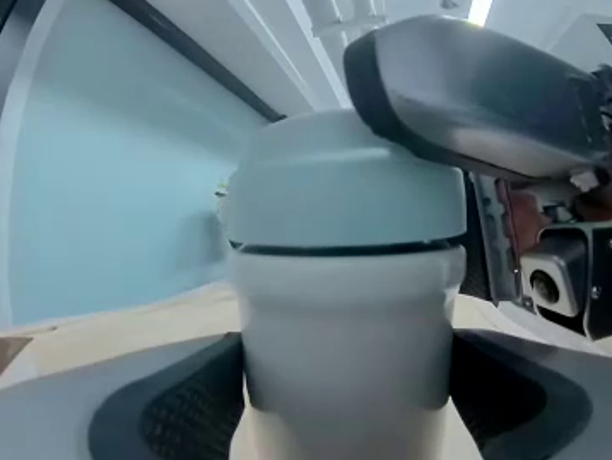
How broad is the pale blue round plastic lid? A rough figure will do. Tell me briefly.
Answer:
The pale blue round plastic lid: about 3 centimetres.
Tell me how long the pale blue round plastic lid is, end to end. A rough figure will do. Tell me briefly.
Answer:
Around 6 centimetres long.
